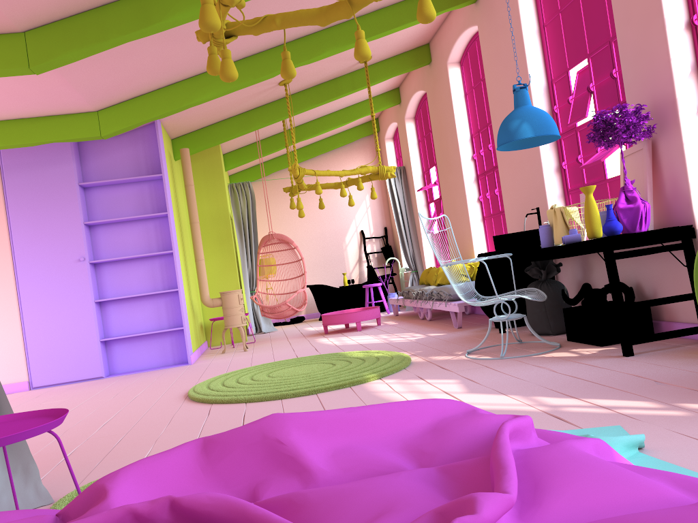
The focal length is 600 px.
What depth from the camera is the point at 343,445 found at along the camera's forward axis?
1395 millimetres

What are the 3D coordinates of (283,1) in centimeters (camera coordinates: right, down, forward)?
(-63, -255, 575)

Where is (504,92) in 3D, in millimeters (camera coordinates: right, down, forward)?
(1763, -1997, 6844)

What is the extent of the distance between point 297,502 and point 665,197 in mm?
4241

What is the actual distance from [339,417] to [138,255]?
638 centimetres

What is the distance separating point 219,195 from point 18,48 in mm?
5151

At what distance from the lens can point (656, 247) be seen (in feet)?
13.6

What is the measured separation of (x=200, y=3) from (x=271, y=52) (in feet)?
7.04

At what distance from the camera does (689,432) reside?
7.78ft

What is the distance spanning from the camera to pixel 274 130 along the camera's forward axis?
10.5m

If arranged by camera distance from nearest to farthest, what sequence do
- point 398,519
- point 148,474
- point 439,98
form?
point 398,519
point 148,474
point 439,98

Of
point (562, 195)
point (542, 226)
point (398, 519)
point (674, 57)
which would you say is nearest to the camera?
point (398, 519)

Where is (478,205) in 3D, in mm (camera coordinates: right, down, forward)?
(1826, -884, 8544)

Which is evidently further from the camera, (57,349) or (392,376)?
(57,349)

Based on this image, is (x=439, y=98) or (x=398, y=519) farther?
(x=439, y=98)

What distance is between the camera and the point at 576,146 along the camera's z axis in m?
5.94

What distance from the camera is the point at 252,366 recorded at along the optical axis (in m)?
5.88

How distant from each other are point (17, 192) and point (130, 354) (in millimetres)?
2317

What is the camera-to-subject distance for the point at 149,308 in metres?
7.49

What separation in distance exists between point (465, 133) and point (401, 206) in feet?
9.77

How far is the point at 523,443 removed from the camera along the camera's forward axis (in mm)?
1355

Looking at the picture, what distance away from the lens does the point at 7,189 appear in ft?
23.2
